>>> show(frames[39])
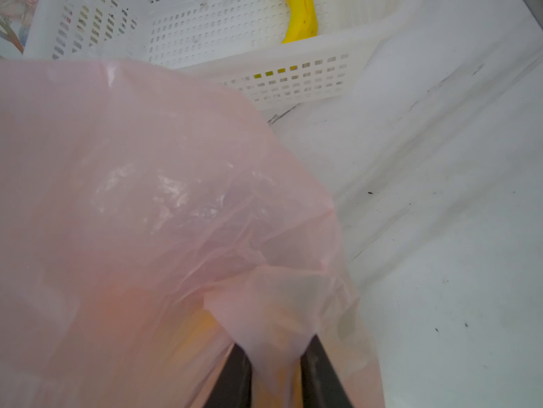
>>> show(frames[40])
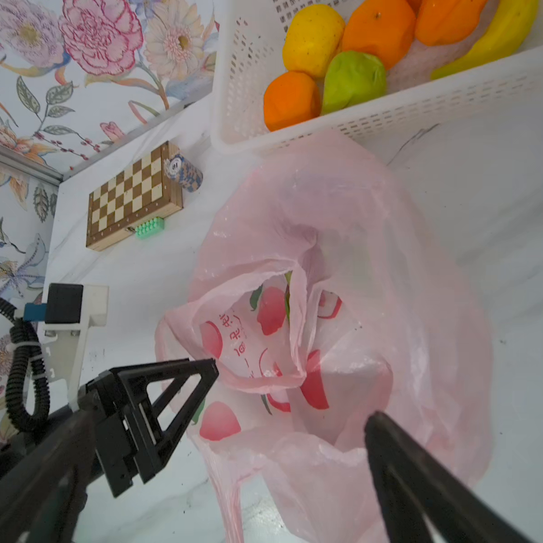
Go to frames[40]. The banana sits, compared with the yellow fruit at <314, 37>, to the right in the photo.
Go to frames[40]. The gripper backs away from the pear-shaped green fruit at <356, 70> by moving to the left.
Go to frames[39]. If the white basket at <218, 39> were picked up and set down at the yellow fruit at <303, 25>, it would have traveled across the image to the right.
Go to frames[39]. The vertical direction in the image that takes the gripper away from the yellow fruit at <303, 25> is down.
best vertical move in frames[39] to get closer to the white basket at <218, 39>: up
